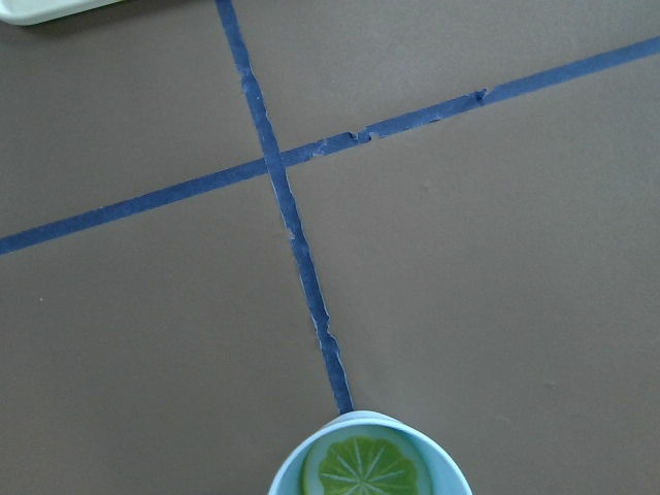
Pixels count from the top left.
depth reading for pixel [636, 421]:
25.0 centimeters.
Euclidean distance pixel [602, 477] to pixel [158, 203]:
28.5 centimeters.
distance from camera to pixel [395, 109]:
28.5 centimeters.
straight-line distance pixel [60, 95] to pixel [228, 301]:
16.9 centimeters.
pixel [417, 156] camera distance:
28.0 centimeters.
